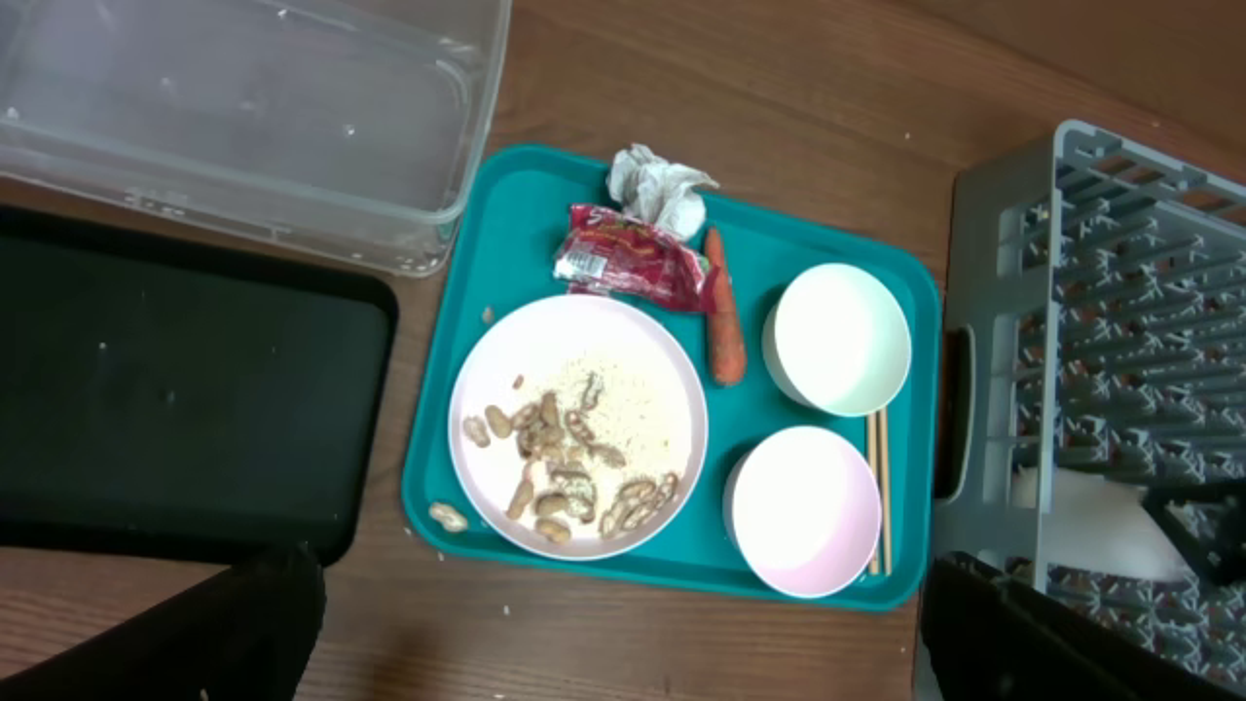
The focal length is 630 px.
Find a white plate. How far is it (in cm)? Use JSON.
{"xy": [569, 324], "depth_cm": 46.4}
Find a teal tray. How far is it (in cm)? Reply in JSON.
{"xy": [534, 182], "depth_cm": 49.0}
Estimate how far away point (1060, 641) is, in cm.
6.7
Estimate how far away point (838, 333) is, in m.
0.504
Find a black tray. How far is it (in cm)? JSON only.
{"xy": [197, 353], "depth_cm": 40.9}
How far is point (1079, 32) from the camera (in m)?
0.682
